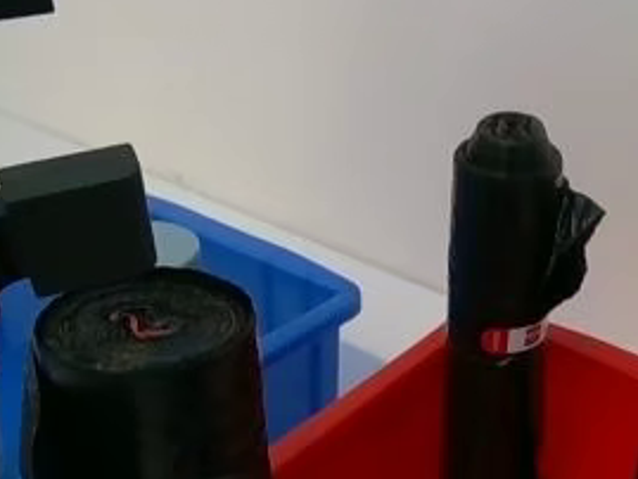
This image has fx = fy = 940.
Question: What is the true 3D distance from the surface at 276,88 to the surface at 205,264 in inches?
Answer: 6.1 in

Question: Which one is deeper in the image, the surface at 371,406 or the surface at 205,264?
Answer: the surface at 205,264

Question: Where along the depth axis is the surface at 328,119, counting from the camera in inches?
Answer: 21.1 in

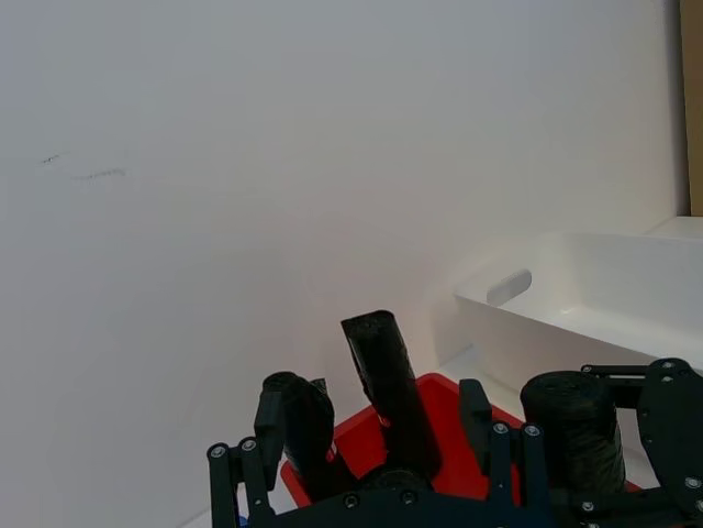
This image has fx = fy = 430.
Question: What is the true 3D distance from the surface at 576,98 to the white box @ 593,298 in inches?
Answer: 11.1 in

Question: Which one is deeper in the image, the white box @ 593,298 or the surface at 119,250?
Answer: the white box @ 593,298

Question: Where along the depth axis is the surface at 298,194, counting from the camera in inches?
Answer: 17.6 in

